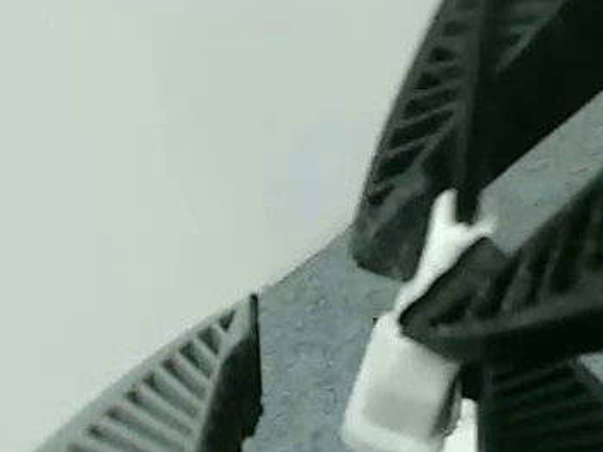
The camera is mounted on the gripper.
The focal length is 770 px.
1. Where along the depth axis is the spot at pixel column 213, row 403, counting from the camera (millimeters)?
100 mm
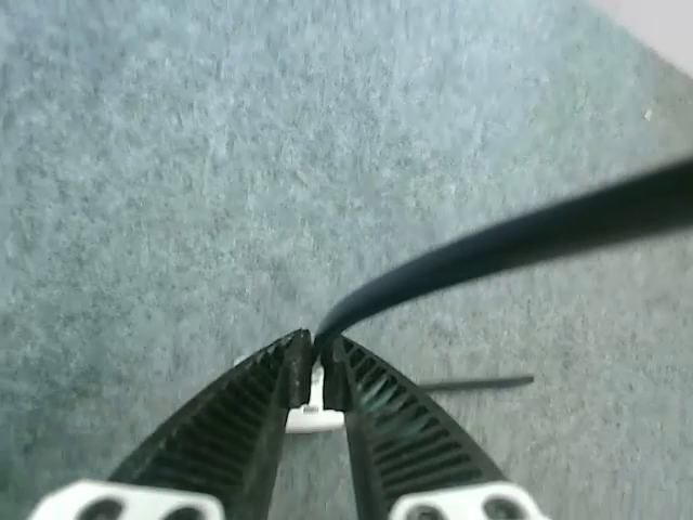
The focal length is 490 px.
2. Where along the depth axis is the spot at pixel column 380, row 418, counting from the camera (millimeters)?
98 mm
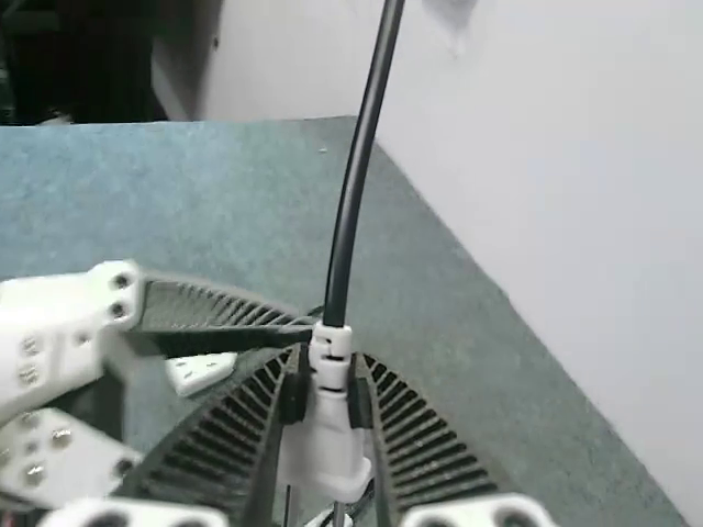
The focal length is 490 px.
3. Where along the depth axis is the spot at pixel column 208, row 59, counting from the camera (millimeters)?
1373 mm
